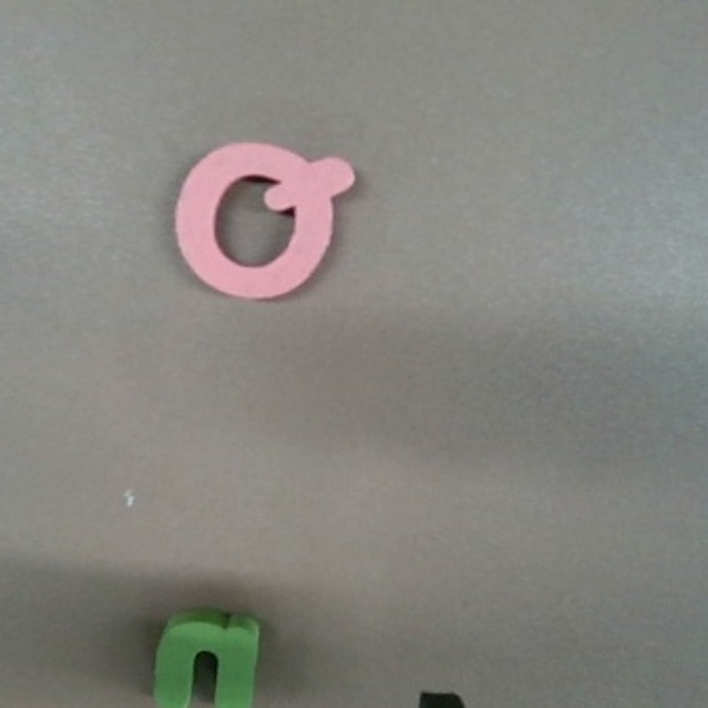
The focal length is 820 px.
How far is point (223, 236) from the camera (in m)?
0.179
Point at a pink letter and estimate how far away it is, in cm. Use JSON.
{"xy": [307, 185], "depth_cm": 16.9}
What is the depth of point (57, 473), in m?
0.193
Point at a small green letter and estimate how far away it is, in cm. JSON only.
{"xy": [204, 631], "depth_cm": 19.0}
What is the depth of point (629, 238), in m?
0.176
